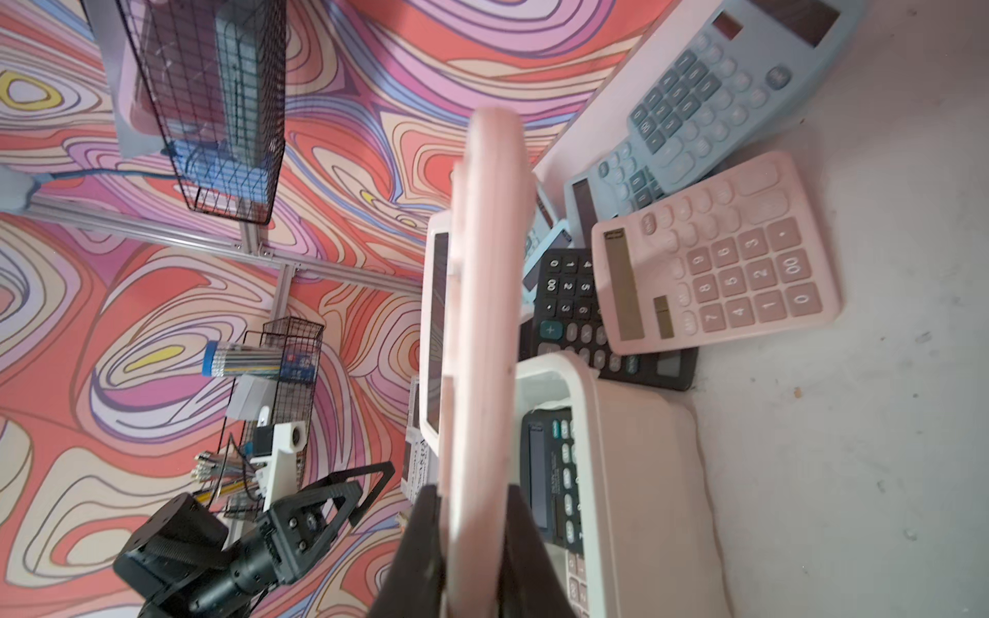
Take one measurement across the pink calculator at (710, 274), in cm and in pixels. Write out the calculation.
True size ~ 11.9 cm
Edges: (684, 189), (730, 339)
Size in pixels = sqrt((730 - 684)**2 + (339 - 189)**2) = 157 px
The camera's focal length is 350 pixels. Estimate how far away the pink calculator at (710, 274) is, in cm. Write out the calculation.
Depth = focal length * true size / size in pixels = 350 * 11.9 / 157 = 26.5 cm
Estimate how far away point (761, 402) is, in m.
0.248
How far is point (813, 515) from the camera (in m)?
0.216
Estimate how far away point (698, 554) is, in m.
0.242
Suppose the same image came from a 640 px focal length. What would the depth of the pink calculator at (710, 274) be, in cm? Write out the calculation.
Depth = focal length * true size / size in pixels = 640 * 11.9 / 157 = 48.5 cm
